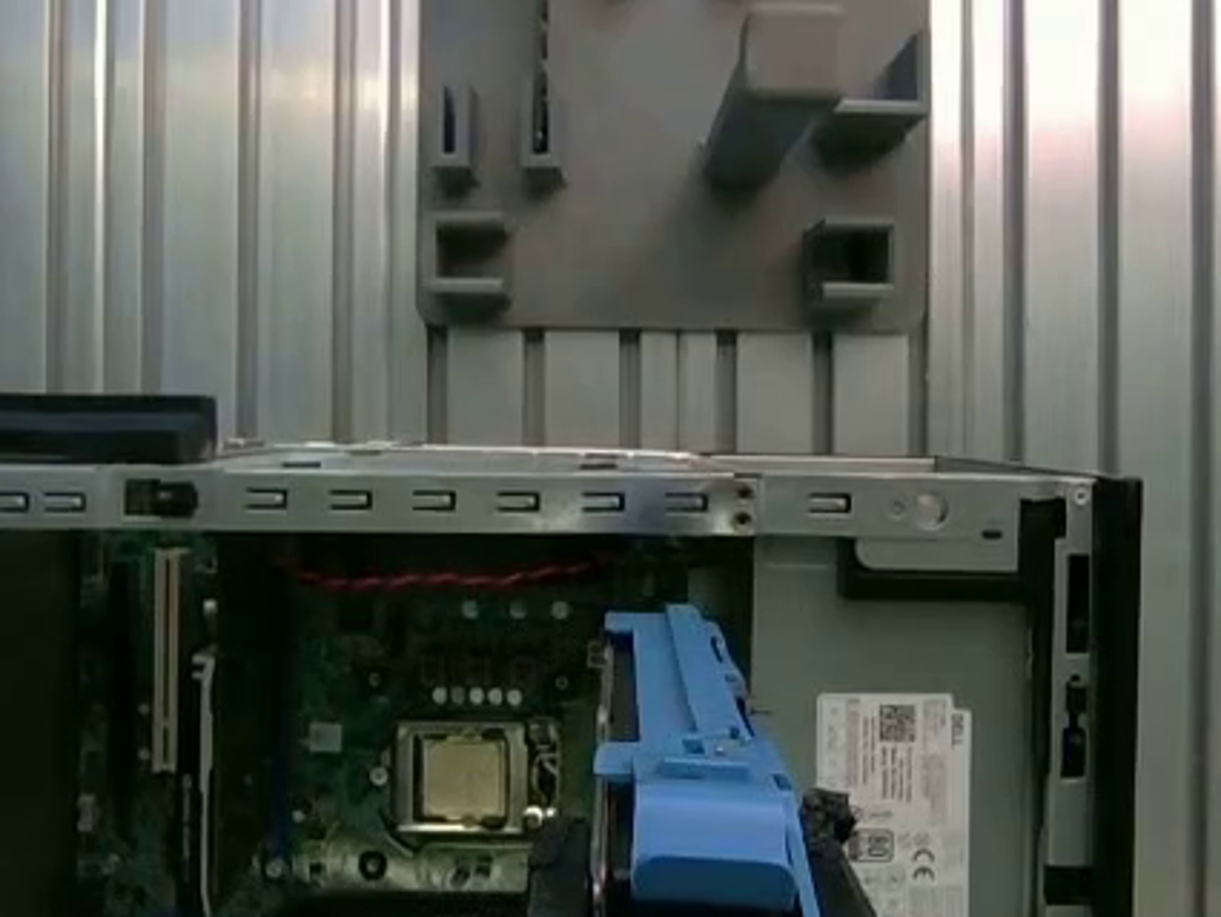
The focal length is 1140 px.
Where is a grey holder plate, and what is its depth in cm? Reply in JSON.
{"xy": [712, 164], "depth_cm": 44.7}
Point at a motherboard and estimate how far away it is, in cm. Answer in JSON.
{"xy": [336, 735], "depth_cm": 45.0}
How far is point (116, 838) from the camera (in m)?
0.449
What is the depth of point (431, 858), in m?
0.450
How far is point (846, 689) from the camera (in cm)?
31.2
